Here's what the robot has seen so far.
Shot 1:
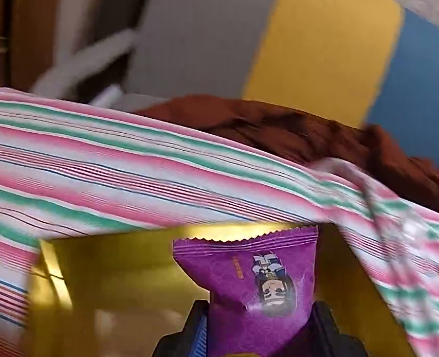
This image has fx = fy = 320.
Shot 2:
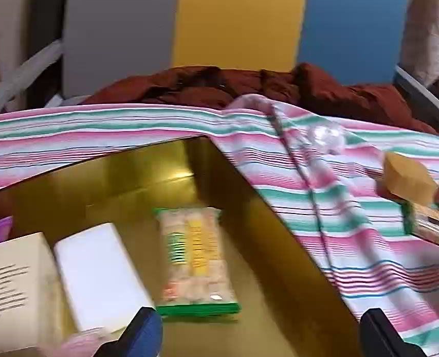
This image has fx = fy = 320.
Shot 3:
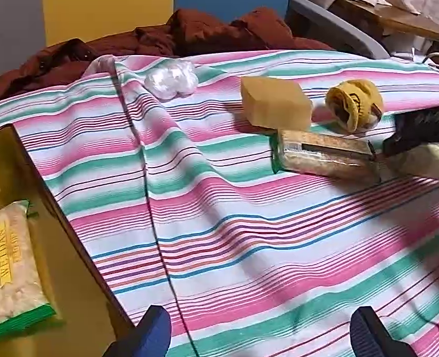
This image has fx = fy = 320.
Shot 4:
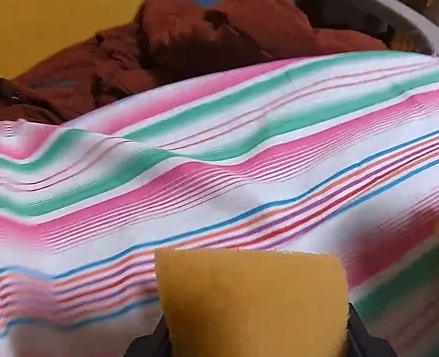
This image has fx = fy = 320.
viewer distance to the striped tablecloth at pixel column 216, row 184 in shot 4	17.3 cm.
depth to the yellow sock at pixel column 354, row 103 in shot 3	31.7 cm.
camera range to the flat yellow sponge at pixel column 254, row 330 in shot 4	8.4 cm.
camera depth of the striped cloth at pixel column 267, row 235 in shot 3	22.5 cm.
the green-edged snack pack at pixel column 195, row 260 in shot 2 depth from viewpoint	23.4 cm.
